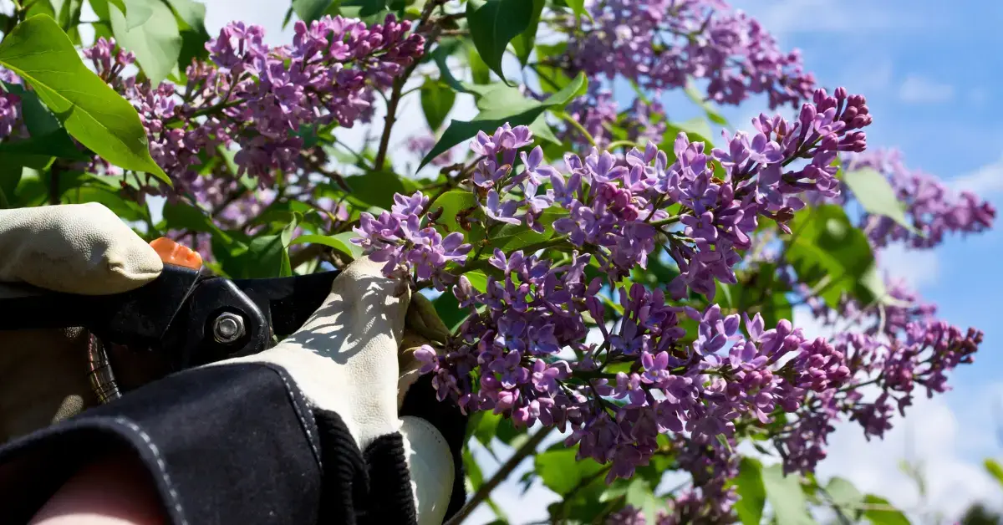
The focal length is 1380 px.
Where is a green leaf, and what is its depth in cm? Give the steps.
Pixel: (502, 118)
Endpoints: (418, 168), (587, 84)
Size in the image = √((587 − 418)² + (168 − 84)²) = 189 px
Physical size ≈ 8.5 cm
Depth = focal length × physical size ÷ size in the image = 1380 × 8.5 ÷ 189 = 62.1 cm
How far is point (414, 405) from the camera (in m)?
0.532
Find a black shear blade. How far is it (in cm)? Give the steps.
Pixel: (287, 298)
Endpoints: (247, 298), (330, 293)
Size in the image = √((330 − 247)² + (298 − 293)²) = 83 px
Physical size ≈ 3.2 cm
Depth = focal length × physical size ÷ size in the image = 1380 × 3.2 ÷ 83 = 53.2 cm
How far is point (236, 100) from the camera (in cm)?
63.6
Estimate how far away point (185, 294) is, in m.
0.515
